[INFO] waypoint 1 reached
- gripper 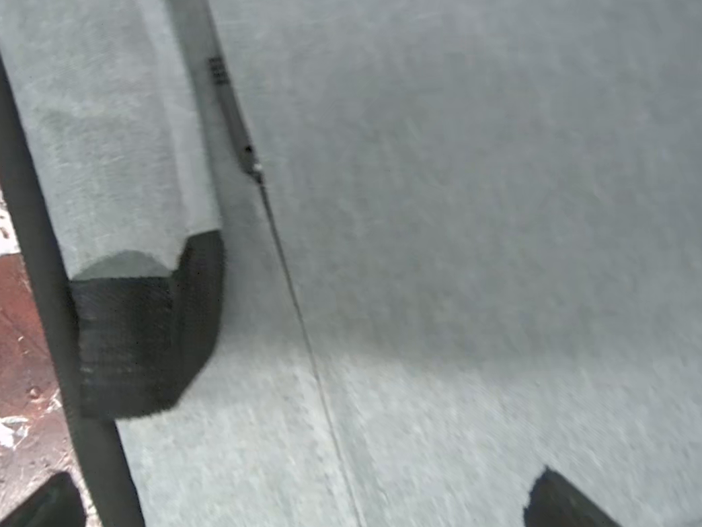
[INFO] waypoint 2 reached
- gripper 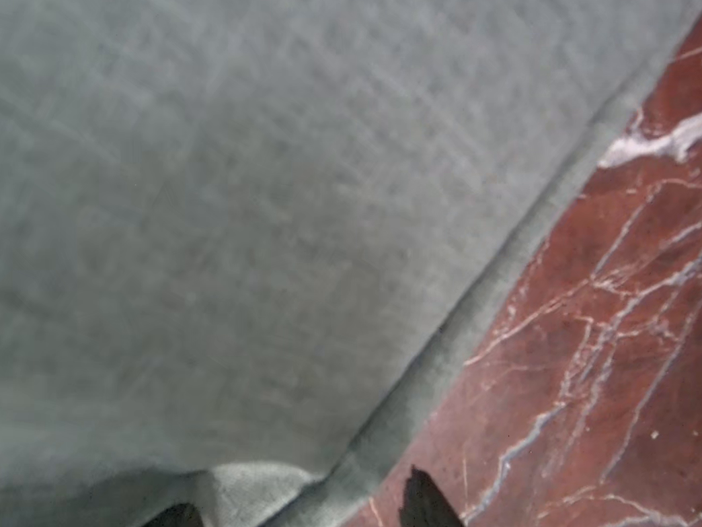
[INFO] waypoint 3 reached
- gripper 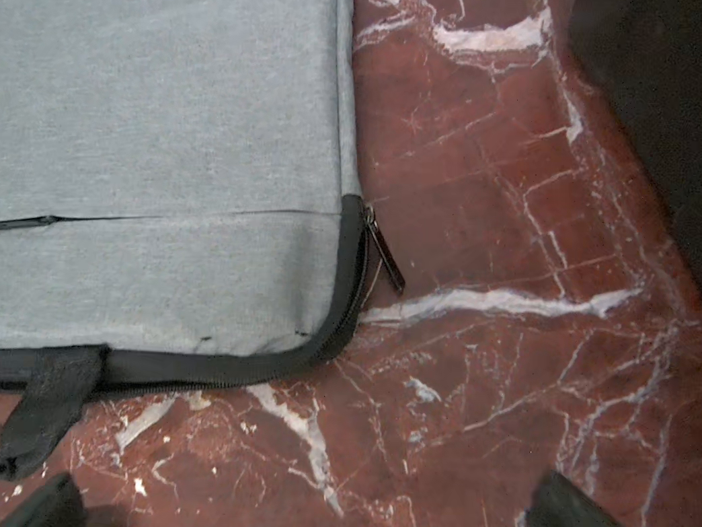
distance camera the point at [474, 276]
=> 22.4 centimetres
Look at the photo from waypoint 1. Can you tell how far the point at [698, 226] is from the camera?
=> 16.8 centimetres
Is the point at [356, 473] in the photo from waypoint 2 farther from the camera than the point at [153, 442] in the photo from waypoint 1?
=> nope
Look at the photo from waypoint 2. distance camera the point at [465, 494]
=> 14.0 centimetres
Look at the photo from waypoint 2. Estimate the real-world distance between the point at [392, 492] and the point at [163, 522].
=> 7.1 centimetres
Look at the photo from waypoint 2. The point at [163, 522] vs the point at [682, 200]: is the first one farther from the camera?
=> nope
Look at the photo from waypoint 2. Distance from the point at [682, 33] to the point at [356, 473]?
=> 12.5 centimetres
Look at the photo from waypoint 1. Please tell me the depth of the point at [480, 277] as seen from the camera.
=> 15.4 centimetres
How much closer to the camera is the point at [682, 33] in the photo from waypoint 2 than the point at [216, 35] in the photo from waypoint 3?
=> 15.1 centimetres
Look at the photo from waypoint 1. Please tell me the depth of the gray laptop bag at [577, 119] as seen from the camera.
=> 15.8 centimetres
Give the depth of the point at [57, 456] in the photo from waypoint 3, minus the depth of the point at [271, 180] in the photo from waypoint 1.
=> 7.6 centimetres
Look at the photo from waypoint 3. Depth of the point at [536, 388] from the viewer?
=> 20.6 centimetres
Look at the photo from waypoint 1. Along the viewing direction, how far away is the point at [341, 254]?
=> 14.4 centimetres
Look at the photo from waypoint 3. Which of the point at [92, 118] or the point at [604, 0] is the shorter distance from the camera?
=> the point at [604, 0]
